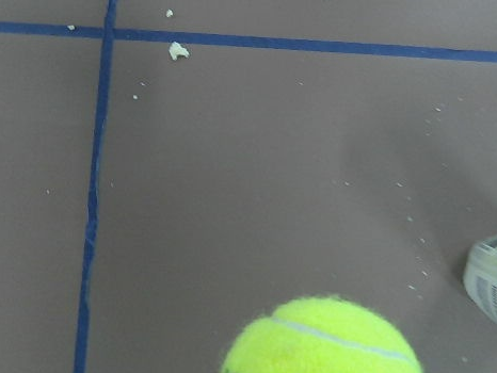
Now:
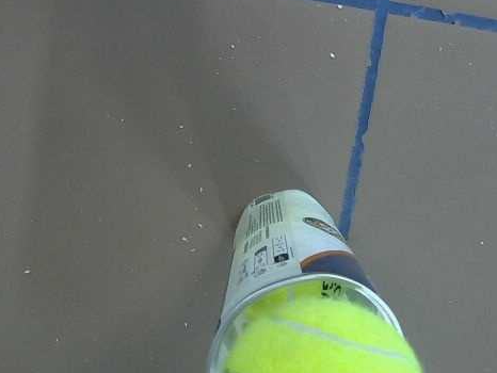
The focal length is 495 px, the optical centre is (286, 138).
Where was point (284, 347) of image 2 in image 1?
moved
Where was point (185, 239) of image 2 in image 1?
[411, 287]
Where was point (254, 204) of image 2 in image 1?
[489, 247]
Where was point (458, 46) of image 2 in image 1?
out of view
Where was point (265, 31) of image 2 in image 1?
[465, 94]
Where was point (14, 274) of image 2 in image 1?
hidden
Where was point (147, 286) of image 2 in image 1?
hidden
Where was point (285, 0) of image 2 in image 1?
[480, 65]
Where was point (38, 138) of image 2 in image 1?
[276, 207]
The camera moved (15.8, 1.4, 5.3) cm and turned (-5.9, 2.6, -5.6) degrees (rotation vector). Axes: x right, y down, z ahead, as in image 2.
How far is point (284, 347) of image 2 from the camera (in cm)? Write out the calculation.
Same point in image 1: it moved, so can't triangulate
Depth by eye ≈ 14.6 cm
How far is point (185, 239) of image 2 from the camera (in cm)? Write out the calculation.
Same point in image 1: (411, 287)
Lens distortion: small
With the camera's turn undone = (411, 287) rotated by (5.9, -2.6, 5.6) degrees = (372, 242)
Shift in x = 372 - 185 = 187 px
Pixels from centre = 372 - 286 = 86 px
Depth = (focal length × move right - pixels from centre × move ahead) / shift = (495 × 15.8 - 86 × 5.3) / 187 = (7821 - 455.8) / 187 = 7365.2 / 187 = 39.4 cm
